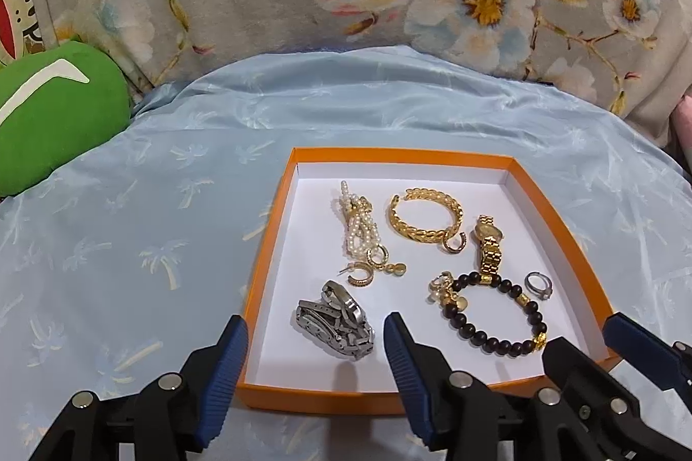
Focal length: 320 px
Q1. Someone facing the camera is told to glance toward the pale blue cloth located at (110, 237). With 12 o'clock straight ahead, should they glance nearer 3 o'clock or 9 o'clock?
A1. 3 o'clock

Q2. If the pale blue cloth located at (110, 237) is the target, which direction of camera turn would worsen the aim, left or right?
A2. Right

